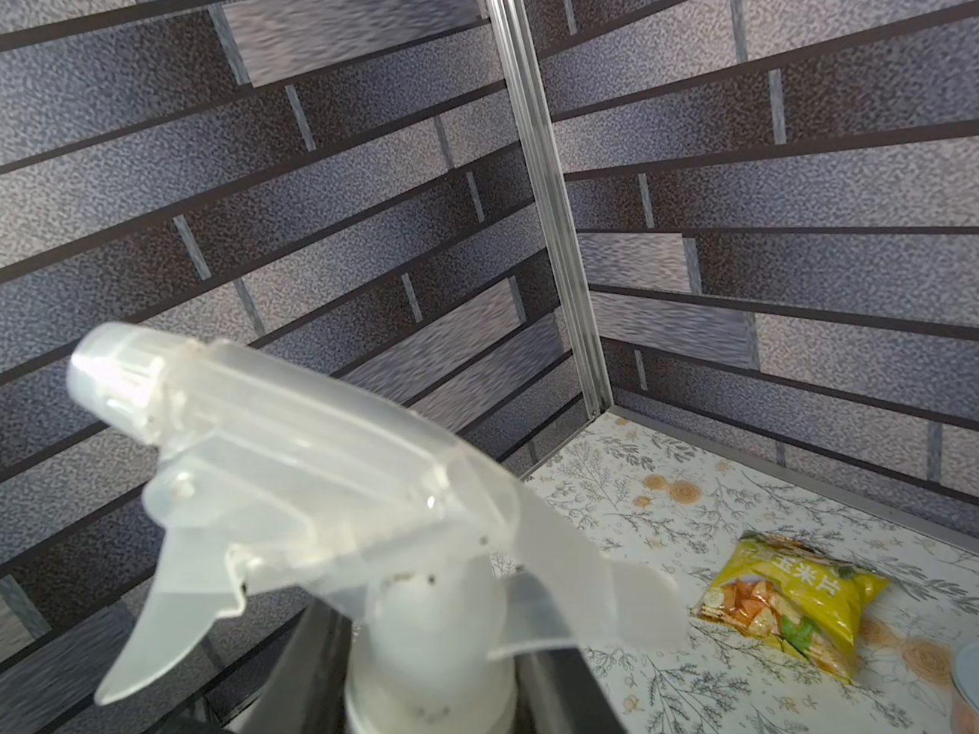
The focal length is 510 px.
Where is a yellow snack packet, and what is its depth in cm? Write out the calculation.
Position in the image: (792, 597)
Endpoints: (774, 646), (816, 551)
Size in the image = sqrt((816 - 774)**2 + (646 - 551)**2) = 104 px
Physical size ~ 9.9 cm
Depth = focal length * physical size / size in the image = 510 * 9.9 / 104 = 48.5 cm
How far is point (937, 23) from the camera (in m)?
0.405
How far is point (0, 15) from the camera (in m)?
0.461
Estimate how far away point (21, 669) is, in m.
0.537
